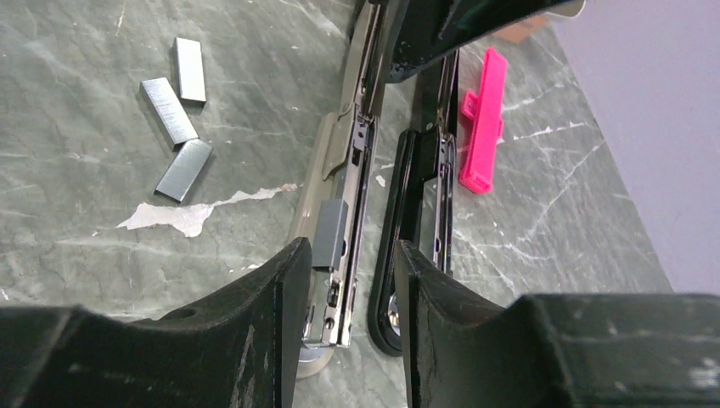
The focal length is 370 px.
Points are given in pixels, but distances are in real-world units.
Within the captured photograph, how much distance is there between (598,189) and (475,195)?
0.258 meters

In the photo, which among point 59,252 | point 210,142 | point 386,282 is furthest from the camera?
point 386,282

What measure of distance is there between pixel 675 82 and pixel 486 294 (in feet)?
1.393

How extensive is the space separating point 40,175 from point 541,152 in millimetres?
416

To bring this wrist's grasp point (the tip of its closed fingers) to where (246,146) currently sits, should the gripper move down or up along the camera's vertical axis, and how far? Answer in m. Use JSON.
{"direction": "up", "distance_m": 0.049}

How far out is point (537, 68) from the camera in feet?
1.548

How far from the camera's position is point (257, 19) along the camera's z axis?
232 millimetres

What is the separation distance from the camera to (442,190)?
244 millimetres

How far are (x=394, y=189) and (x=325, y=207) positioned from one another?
0.074 m

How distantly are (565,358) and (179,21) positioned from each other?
23.6 centimetres

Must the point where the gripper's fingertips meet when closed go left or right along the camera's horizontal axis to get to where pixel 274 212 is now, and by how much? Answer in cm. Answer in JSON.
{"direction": "left", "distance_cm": 4.4}

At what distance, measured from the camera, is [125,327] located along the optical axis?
41 millimetres

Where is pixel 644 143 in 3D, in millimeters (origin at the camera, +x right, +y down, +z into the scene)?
(386, -82, 506)

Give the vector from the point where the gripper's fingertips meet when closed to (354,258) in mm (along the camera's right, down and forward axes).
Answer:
(0, 10, 35)

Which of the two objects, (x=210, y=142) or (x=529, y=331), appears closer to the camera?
(x=529, y=331)

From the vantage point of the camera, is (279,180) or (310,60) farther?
(310,60)

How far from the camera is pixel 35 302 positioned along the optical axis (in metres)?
0.133

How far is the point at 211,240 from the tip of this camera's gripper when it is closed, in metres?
0.074

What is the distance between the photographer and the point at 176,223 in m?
0.169

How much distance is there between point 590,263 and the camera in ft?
1.292

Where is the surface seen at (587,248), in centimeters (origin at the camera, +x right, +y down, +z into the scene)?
(24.0, 5.0, 39.9)

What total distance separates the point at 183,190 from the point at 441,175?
15.7 centimetres

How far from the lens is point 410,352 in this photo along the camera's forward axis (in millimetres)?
94

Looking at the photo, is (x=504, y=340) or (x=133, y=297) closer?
(x=504, y=340)

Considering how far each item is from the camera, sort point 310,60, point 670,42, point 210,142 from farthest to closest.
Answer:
point 670,42 → point 310,60 → point 210,142

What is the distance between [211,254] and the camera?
0.571ft

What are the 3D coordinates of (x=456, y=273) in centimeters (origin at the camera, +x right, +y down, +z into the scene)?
(6.5, 5.1, 26.8)
